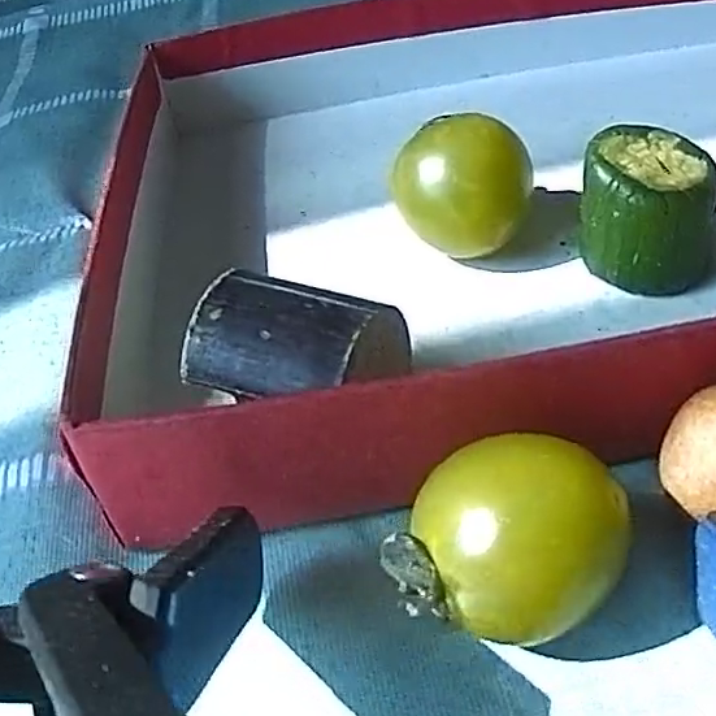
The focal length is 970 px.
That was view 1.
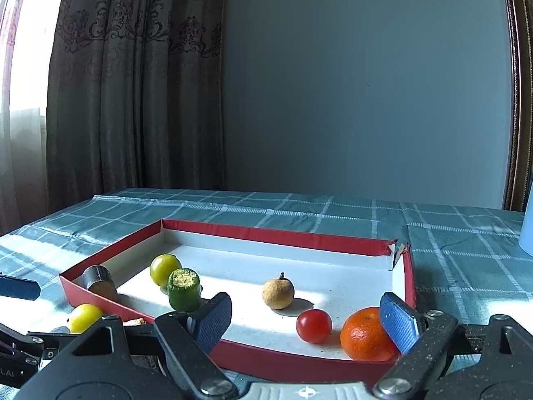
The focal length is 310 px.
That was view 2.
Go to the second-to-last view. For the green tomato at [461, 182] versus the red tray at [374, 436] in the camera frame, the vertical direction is up.
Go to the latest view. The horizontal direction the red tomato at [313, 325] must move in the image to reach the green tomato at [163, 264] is left.
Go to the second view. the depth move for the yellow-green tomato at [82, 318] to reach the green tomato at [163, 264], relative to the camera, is farther
